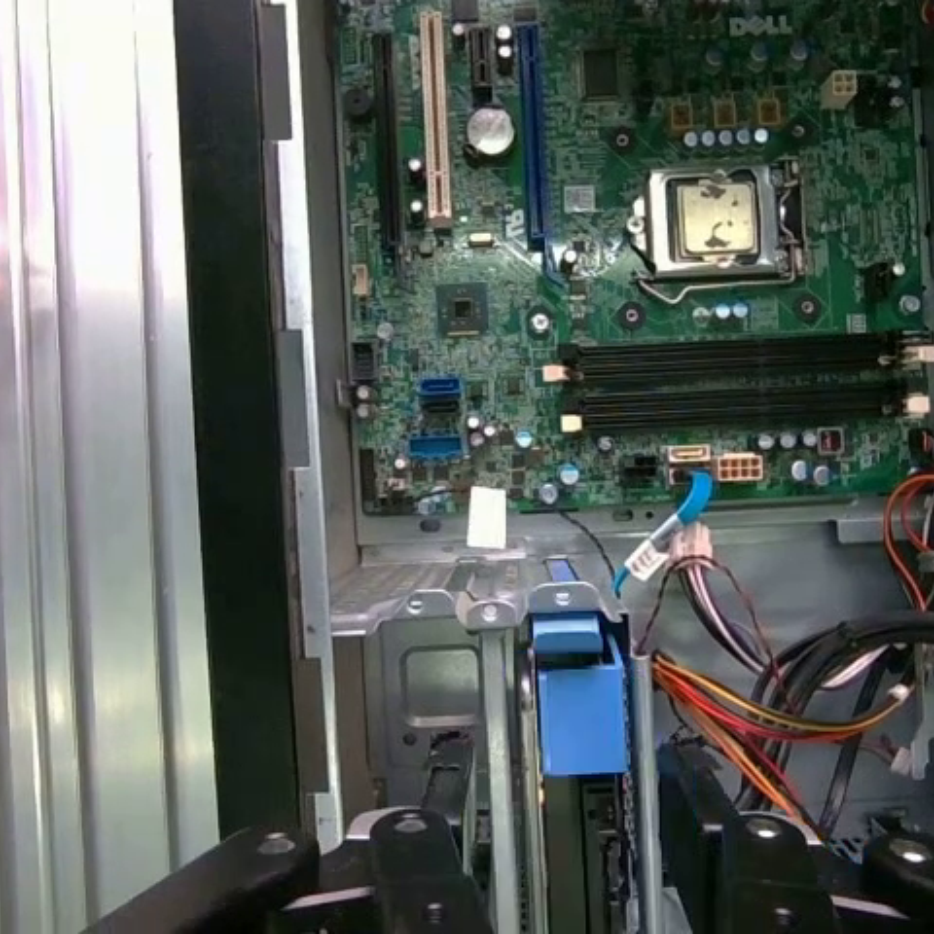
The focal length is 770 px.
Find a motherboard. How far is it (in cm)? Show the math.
Pixel: (633, 215)
Edges: (348, 258), (922, 239)
Apparent size = √((922 - 348)² + (258 - 239)²) = 574 px
Real size ≈ 24.5 cm
Distance = focal length × real size / apparent size = 770 × 24.5 / 574 = 32.9 cm
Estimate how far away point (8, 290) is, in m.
0.35
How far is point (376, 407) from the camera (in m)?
0.33
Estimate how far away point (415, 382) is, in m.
0.33
